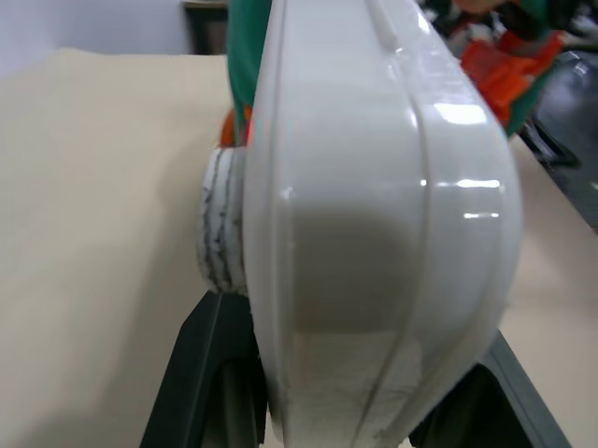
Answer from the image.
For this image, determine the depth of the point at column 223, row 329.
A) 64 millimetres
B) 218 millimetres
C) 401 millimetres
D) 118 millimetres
A
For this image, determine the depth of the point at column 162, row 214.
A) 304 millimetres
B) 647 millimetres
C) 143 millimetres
A
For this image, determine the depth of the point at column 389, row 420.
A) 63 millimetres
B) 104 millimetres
A
